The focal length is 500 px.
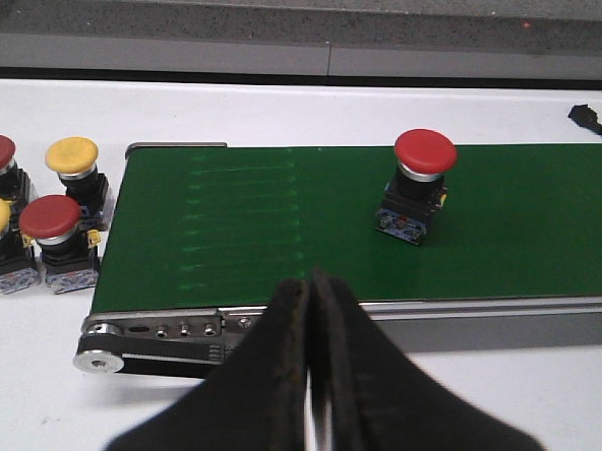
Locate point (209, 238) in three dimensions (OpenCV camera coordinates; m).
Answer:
(-0.063, 0.009, 0.346)

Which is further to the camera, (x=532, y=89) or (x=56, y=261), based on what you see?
(x=532, y=89)

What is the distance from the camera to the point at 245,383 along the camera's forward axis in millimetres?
73

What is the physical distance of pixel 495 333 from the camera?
38.4cm

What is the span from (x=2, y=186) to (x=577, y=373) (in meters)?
0.454

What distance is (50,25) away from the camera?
51.4 cm

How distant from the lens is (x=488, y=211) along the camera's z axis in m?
0.373

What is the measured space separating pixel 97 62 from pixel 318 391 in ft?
1.799

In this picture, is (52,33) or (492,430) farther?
(52,33)

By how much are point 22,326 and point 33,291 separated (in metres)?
0.030

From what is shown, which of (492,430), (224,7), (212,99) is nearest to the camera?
(492,430)

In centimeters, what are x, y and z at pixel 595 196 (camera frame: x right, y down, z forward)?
(22.9, -2.3, 38.7)

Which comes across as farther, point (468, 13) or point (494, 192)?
point (468, 13)

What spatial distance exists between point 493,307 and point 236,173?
0.208 m

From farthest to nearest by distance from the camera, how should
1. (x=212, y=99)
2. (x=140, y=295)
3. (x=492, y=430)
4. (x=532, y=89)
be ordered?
(x=532, y=89)
(x=212, y=99)
(x=140, y=295)
(x=492, y=430)

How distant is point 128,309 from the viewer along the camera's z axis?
30.7 cm

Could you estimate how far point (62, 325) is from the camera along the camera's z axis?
37.4 centimetres

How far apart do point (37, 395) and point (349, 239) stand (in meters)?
0.232

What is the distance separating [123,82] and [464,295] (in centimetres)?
43.8

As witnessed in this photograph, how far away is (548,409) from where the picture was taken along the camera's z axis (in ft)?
1.149

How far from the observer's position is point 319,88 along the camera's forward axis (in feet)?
1.885

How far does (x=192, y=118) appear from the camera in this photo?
0.529 meters

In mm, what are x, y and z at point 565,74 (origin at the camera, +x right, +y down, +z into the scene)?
(319, -182, 591)
